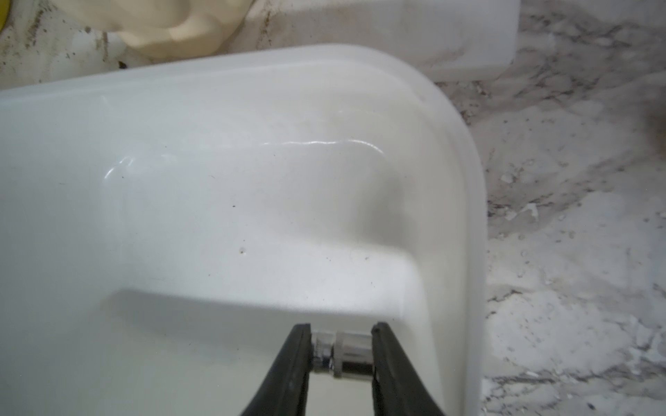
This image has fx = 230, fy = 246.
<question>hey which is further back, the short chrome socket near (355,354) or point (213,353)</question>
<answer>point (213,353)</answer>
<question>closest to cam between point (169,210) and point (546,53)?</question>
<answer>point (546,53)</answer>
<question>Estimate how far point (405,271) lies from the short chrome socket near (355,354) in the physical scene.</question>
<answer>67 mm</answer>
